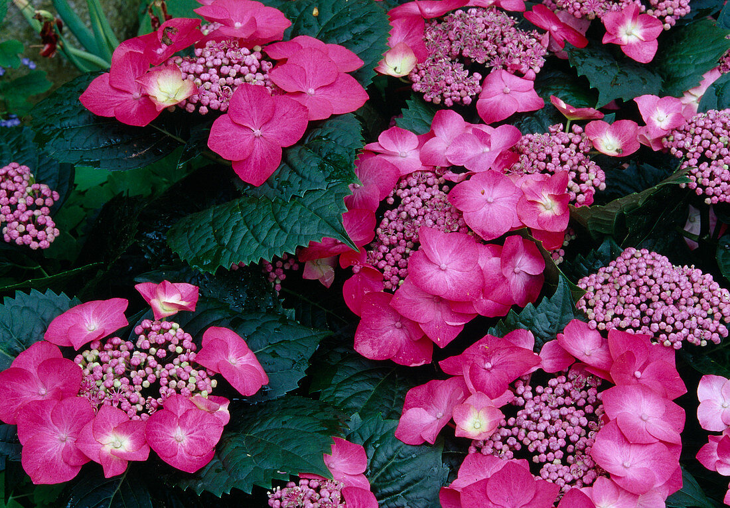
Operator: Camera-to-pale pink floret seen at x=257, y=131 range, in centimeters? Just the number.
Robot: 41.3
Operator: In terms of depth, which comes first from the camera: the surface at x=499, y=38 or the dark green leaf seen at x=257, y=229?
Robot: dark green leaf seen at x=257, y=229
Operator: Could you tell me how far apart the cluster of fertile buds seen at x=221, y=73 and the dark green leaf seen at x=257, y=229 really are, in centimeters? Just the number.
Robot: 8.5
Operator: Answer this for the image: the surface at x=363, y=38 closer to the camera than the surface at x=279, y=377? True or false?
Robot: False.
